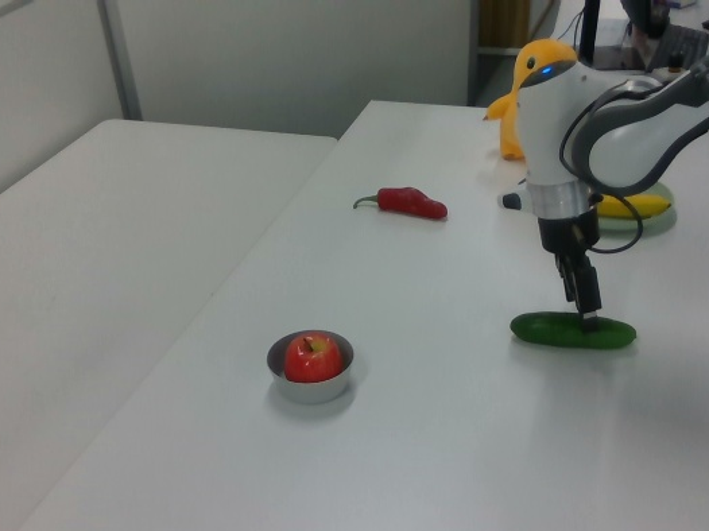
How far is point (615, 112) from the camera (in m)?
0.89
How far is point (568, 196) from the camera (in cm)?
102.4
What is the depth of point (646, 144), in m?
0.88
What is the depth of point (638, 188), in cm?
90.9
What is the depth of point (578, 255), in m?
1.07
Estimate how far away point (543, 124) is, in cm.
98.5
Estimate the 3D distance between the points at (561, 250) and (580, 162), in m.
0.17
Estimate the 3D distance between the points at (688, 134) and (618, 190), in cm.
9.2
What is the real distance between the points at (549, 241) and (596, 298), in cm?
9.5
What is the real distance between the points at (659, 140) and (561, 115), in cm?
13.8
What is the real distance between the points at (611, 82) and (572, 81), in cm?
4.5
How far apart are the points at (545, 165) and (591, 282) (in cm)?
16.3
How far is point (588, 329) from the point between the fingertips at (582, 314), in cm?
5.6
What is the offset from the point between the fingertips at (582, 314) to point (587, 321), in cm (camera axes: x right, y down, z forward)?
-1.3, 1.0, -5.8
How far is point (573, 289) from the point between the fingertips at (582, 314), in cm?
7.8
